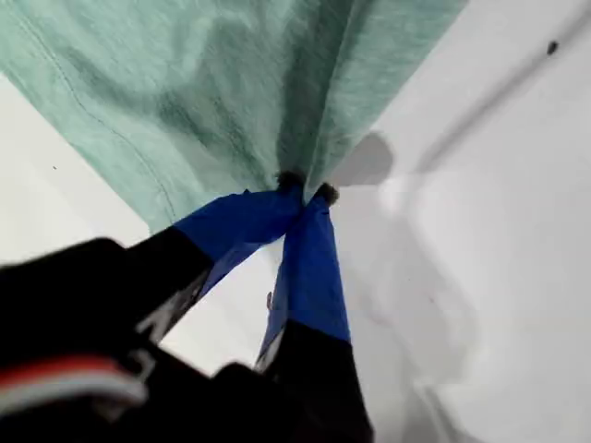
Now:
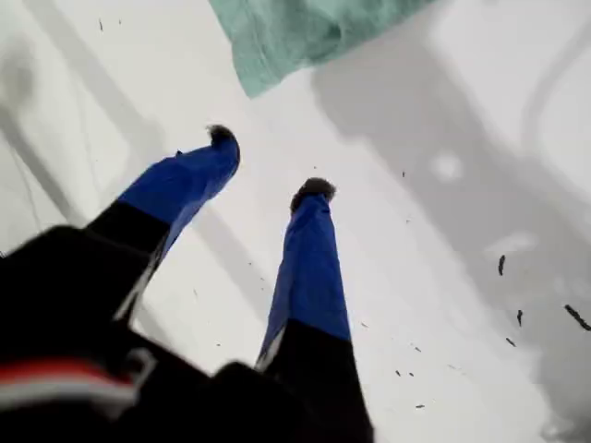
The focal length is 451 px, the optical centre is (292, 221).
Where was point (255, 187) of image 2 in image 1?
out of view
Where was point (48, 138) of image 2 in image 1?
out of view
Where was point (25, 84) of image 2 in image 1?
out of view
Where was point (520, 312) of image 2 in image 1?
hidden
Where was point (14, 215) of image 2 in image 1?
out of view
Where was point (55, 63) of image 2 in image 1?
out of view
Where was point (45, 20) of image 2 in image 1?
out of view
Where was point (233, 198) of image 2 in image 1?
out of view
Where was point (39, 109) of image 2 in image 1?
out of view
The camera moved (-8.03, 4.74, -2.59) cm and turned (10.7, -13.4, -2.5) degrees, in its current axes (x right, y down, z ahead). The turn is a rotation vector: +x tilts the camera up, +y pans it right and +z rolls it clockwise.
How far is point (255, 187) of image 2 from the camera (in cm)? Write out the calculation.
Same point in image 1: out of view, so can't triangulate
Depth ≈ 30.1 cm
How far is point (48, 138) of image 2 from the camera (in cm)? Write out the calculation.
Same point in image 1: out of view, so can't triangulate
Depth ≈ 40.9 cm
